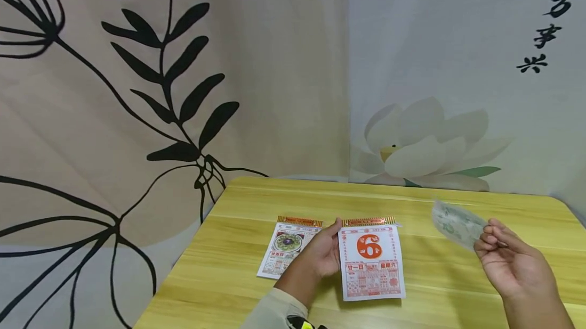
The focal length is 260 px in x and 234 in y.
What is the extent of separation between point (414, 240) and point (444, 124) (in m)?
0.329

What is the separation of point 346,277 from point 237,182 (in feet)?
1.667

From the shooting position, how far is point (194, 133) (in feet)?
2.242

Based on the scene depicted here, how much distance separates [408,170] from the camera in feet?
2.415

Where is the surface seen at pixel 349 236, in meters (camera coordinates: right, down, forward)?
(0.119, 0.167, 0.524)

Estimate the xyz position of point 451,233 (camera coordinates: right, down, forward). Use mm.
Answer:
(338, 164, 516)

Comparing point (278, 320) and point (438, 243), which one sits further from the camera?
point (438, 243)

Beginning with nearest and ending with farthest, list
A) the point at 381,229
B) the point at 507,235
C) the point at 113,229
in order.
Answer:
the point at 507,235 < the point at 113,229 < the point at 381,229

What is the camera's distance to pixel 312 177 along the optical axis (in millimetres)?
828

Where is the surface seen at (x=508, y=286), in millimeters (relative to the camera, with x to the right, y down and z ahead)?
(316, 199, 347)

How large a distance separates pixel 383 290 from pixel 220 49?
665 mm

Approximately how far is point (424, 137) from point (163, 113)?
63.0 cm

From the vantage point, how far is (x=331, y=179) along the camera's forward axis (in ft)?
2.701

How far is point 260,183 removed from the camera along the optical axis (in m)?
0.851

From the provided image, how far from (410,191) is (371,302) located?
370 mm

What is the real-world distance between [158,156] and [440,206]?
0.616 meters

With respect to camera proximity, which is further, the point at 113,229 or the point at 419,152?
the point at 419,152

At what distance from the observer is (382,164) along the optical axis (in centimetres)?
73.7

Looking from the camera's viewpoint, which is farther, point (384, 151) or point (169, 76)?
point (384, 151)

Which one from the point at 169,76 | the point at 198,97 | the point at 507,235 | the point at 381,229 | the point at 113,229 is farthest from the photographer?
the point at 198,97

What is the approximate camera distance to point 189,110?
0.647 metres

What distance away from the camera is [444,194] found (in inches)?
27.10

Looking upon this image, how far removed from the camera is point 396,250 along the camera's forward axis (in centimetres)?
49.6
